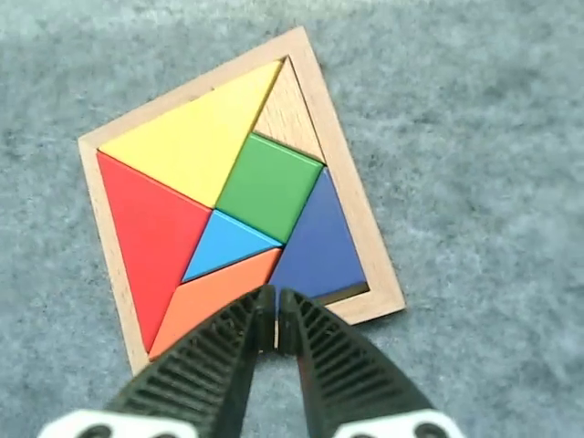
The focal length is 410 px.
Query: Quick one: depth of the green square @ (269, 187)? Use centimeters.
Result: 16.8
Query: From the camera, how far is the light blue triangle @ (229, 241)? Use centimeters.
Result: 17.0
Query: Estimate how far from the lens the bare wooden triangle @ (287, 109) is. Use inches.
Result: 6.7
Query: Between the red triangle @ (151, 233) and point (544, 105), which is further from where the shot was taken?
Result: red triangle @ (151, 233)
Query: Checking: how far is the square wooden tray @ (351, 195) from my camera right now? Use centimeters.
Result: 15.9
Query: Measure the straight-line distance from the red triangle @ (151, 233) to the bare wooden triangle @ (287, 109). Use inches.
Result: 3.2
